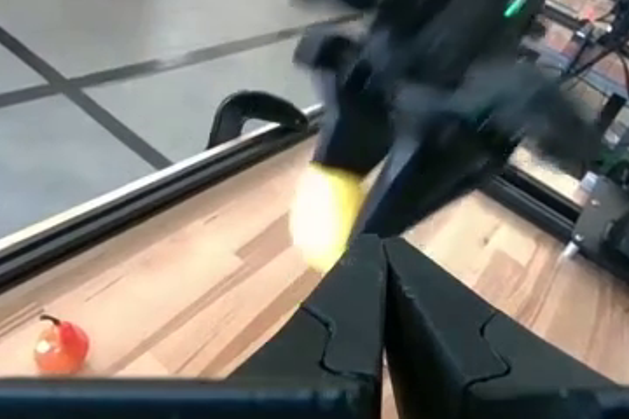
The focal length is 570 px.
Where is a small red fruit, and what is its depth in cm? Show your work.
Location: (63, 341)
Opposite edges: (38, 342), (85, 354)
Span in pixels = √((85 - 38)² + (354 - 342)²) = 49 px
Real span ≈ 2.8 cm
Distance from the camera = focal length × real span / span in pixels = 570 × 2.8 / 49 = 32.6 cm
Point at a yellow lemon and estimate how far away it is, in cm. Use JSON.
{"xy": [331, 192], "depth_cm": 29.0}
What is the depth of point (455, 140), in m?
0.23
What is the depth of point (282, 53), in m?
2.92
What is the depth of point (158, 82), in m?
2.31
